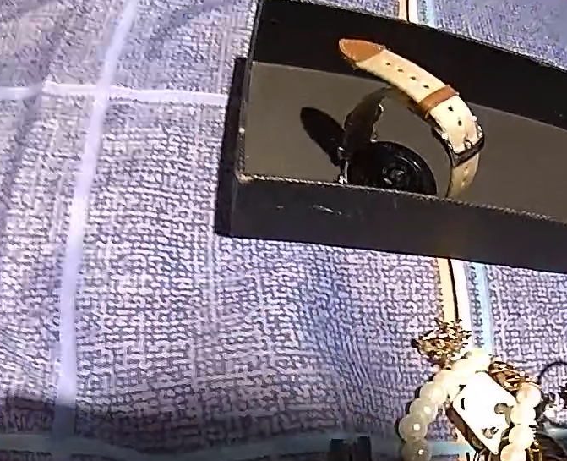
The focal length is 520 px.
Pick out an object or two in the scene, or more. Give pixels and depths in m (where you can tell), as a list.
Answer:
- black open box (438,235): 0.198 m
- white bead bracelet (430,425)
- cream strap (422,87): 0.175 m
- blue cushion (16,256): 0.178 m

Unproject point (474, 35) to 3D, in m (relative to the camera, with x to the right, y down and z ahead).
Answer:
(0.111, -0.123, 0.287)

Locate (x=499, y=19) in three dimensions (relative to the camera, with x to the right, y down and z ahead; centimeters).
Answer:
(13.4, -14.3, 30.0)

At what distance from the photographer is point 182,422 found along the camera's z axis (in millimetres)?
163

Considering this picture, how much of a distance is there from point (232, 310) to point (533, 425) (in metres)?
0.129

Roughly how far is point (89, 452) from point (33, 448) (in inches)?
0.78

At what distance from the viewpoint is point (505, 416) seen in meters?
0.185

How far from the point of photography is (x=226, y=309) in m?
0.186

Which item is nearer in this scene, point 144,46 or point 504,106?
point 144,46

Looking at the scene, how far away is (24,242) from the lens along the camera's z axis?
7.11 inches

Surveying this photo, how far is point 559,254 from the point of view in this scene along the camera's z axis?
0.206 meters

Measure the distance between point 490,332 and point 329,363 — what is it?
0.073 metres

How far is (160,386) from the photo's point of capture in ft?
0.549

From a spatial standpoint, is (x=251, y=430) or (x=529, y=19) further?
(x=529, y=19)

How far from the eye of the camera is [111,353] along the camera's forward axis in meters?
0.169

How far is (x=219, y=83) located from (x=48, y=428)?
0.162m

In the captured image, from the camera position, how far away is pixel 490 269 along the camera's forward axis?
0.218 m

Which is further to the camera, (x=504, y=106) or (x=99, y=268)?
(x=504, y=106)
